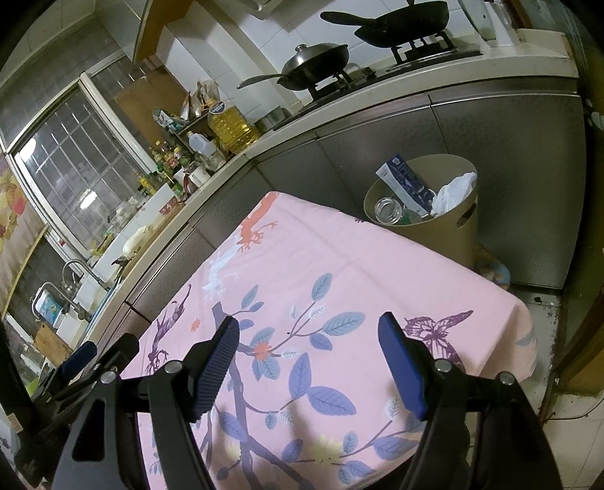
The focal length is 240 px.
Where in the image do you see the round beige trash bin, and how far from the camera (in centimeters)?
[462,222], 29.9 centimeters

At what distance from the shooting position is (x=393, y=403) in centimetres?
15.5

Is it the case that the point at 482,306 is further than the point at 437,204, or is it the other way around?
the point at 437,204

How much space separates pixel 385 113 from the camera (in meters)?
0.490

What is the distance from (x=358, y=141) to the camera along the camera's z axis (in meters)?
0.603

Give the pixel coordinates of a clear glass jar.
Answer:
[388, 209]

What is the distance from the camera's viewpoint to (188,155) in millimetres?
1117

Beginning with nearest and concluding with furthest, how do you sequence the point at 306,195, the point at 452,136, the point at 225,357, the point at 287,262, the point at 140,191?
the point at 225,357 < the point at 287,262 < the point at 452,136 < the point at 306,195 < the point at 140,191

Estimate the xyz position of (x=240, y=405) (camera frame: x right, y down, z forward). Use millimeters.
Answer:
(-74, 186, 231)

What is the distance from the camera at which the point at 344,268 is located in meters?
0.291

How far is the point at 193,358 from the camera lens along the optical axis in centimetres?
8.4

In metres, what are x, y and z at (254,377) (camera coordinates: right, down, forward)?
(-0.057, 0.156, 0.250)

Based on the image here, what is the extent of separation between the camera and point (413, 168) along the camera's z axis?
16.54 inches

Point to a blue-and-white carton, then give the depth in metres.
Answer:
(404,183), 0.400 metres

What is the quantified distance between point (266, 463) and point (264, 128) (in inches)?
51.07

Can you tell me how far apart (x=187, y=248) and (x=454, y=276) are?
84.3 cm

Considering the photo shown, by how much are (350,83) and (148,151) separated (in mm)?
1184

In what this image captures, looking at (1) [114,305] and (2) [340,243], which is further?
(1) [114,305]

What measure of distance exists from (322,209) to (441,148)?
33.5cm

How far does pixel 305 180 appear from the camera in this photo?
87.2 cm
